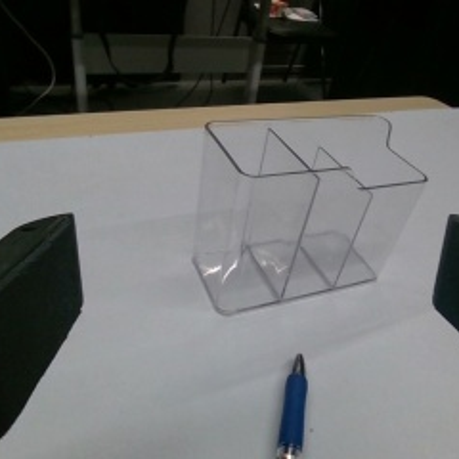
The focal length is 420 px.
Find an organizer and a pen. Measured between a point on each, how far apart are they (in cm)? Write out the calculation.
Organizer: pixel (310, 190), depth ≈ 21.3 cm
Pen: pixel (291, 425), depth ≈ 19.8 cm
Gap in the image plane ≈ 11.5 cm
Depth gap = 21.3 - 19.8 = 1.5 cm
Total distance = √(gap in the image plane² + depth gap²) = √(11.5² + 1.5²) = 11.6 cm
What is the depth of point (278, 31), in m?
1.956
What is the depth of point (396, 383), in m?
0.236
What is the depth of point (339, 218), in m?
0.239
